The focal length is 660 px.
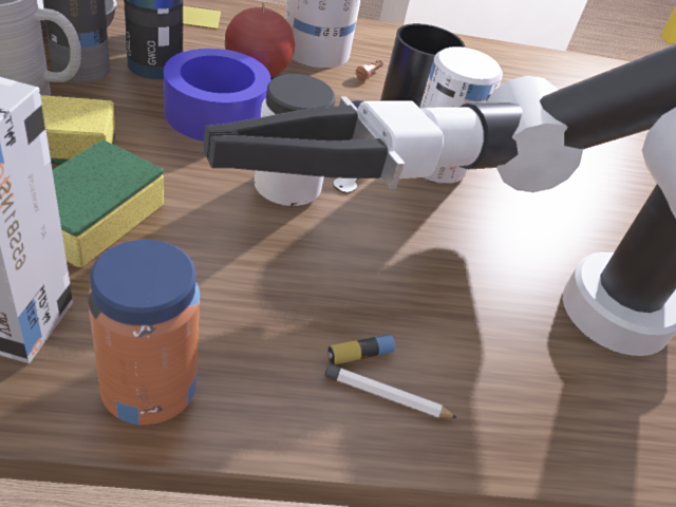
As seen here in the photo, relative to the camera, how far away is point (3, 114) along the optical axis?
34.7 centimetres

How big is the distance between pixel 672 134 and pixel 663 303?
0.144 meters

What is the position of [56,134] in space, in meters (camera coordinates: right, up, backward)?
(-0.248, 0.105, -0.583)

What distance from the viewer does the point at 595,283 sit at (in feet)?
1.829

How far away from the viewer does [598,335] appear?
21.55 inches

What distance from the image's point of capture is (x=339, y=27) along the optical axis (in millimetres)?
792

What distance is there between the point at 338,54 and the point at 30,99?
51.0cm

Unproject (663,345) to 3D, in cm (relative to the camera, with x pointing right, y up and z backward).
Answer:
(27.1, -7.7, -55.3)

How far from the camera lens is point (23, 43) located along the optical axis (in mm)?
611

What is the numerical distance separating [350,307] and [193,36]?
1.529 feet

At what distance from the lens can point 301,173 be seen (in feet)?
1.573

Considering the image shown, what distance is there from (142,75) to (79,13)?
0.315ft

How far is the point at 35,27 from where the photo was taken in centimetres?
61.8

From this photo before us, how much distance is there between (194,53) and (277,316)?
333 mm

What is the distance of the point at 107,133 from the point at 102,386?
10.64 inches

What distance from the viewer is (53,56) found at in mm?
697

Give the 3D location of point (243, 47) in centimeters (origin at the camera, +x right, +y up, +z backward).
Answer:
(-10.4, 22.7, -72.8)

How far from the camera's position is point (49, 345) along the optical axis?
1.524 ft
